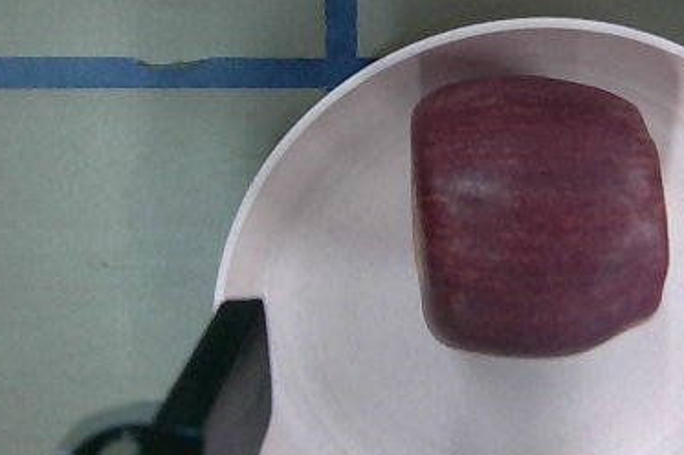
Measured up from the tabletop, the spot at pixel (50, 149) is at 0.0 centimeters.
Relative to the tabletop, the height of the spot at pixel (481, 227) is 6.7 centimeters.
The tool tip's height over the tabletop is 11.2 centimeters.
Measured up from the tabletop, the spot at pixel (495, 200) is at 6.5 centimeters.
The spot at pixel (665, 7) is 0.0 centimeters above the tabletop.
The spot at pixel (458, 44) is 2.0 centimeters above the tabletop.
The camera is 25.5 centimeters above the tabletop.
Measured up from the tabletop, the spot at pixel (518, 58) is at 1.6 centimeters.
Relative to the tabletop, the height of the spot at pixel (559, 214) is 6.6 centimeters.
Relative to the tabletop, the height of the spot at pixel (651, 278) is 6.4 centimeters.
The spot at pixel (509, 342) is 6.4 centimeters above the tabletop.
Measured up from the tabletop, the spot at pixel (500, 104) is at 4.5 centimeters.
